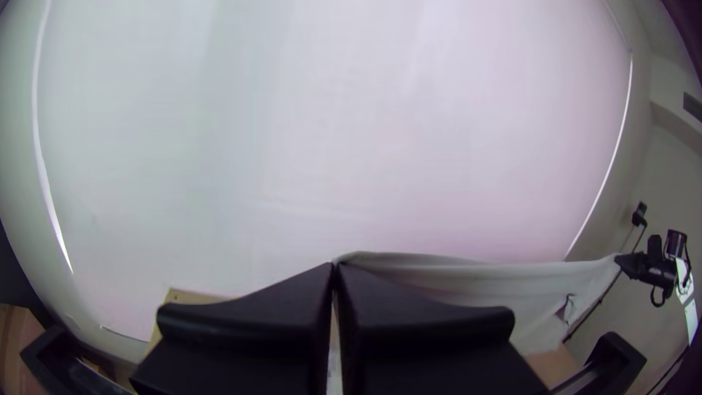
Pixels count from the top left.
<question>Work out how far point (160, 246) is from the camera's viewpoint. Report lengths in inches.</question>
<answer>That's 17.0 in.</answer>
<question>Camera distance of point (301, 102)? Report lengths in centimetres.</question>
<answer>Somewhere near 37.4 cm.</answer>
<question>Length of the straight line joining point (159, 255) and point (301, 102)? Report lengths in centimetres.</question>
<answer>Estimated: 44.7 cm.</answer>
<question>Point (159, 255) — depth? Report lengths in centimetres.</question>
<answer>Depth: 44.1 cm.</answer>
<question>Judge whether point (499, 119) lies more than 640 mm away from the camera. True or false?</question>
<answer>false</answer>
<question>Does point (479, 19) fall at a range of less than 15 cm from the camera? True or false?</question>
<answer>false</answer>
